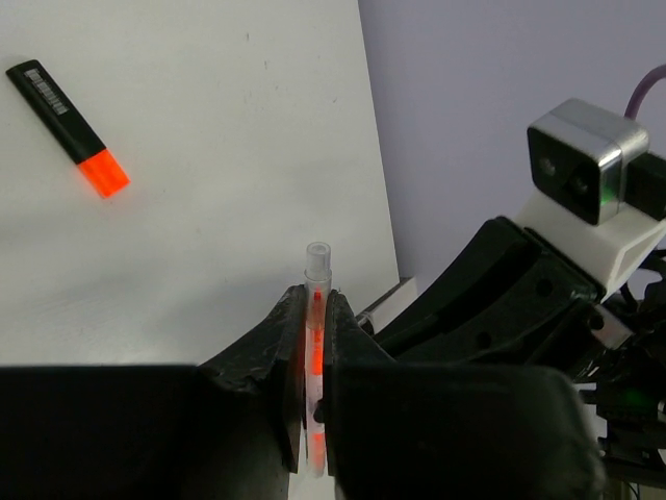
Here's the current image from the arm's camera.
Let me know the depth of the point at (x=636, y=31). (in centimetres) Maybe 53.8 centimetres.
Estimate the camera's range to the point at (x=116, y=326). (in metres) The point at (x=116, y=326) sits about 0.340 metres away.
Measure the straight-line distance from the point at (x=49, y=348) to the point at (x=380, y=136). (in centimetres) It's about 63.1 centimetres.
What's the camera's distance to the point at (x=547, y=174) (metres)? Around 0.181 metres.
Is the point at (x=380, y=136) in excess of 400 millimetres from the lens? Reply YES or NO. YES
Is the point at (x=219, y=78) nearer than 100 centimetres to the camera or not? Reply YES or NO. YES
